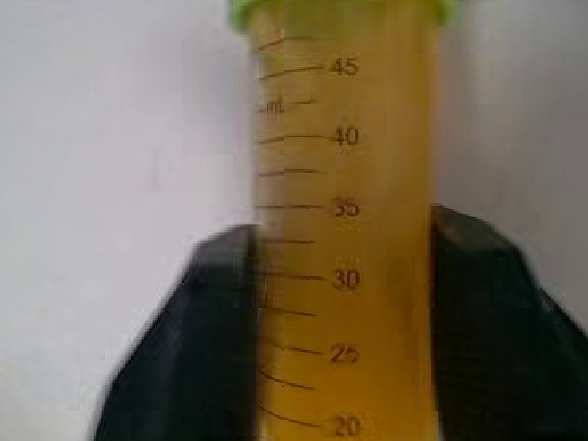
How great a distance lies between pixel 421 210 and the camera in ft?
0.296

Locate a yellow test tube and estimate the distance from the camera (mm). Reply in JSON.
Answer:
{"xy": [349, 165], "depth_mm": 87}

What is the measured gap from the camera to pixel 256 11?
0.094 metres

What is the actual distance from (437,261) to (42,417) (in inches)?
3.59

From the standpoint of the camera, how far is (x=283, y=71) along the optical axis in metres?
0.090

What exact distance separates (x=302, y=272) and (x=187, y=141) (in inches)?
1.96

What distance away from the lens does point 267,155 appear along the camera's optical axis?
9.3 cm

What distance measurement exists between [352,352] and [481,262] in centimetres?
2.2

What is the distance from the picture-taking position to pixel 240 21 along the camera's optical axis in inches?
3.84

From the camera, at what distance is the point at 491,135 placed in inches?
4.42

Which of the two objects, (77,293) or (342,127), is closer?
(342,127)

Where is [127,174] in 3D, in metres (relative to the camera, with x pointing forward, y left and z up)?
(0.129, 0.035, 0.010)

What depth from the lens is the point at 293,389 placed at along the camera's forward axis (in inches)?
3.52

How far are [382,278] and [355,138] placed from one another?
2.0 centimetres

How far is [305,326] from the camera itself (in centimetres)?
8.8

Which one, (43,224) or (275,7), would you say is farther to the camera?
(43,224)

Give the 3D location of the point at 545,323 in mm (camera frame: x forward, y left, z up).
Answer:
(71, -28, -11)
